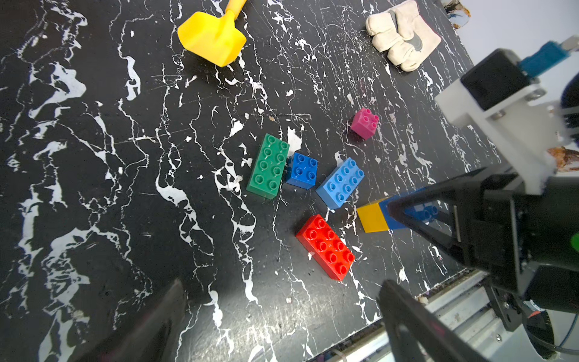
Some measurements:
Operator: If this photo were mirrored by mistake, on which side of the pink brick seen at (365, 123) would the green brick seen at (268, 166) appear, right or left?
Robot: right
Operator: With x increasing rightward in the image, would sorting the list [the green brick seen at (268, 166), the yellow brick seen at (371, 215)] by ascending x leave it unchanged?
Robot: yes
